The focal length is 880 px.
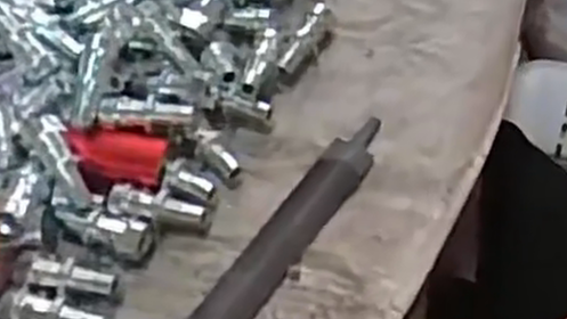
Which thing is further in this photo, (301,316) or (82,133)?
(82,133)

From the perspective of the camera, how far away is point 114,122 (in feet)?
1.68

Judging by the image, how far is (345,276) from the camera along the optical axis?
0.46 meters

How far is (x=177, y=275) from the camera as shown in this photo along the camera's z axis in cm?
48.0

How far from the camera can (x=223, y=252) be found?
1.585ft

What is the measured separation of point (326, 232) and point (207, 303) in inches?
2.83

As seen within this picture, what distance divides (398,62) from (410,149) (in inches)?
2.49

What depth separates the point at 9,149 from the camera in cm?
49.4

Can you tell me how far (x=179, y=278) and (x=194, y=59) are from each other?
134 mm

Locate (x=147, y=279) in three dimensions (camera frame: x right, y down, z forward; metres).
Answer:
(-0.070, 0.063, 0.481)

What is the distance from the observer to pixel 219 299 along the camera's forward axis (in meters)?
0.46

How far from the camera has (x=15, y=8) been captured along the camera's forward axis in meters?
0.52

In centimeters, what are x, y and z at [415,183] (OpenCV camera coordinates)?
(7.4, 1.4, 49.4)

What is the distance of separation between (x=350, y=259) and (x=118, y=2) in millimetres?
207

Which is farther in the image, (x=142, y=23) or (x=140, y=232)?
(x=142, y=23)

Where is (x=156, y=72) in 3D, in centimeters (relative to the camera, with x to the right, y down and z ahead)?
(-7.3, -5.1, 53.3)

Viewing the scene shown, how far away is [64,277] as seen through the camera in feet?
1.55

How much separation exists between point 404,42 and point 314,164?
0.10m

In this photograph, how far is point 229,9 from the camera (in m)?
0.55

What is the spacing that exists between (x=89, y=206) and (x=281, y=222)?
0.10 m
